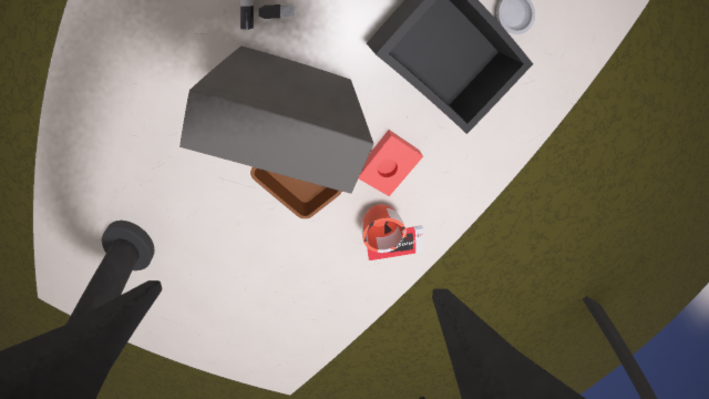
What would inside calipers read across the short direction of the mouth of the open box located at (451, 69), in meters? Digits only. 0.09
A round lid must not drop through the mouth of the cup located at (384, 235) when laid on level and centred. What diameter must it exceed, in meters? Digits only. 0.05
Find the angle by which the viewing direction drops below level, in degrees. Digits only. 56
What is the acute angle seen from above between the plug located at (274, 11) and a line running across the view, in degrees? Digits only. 2
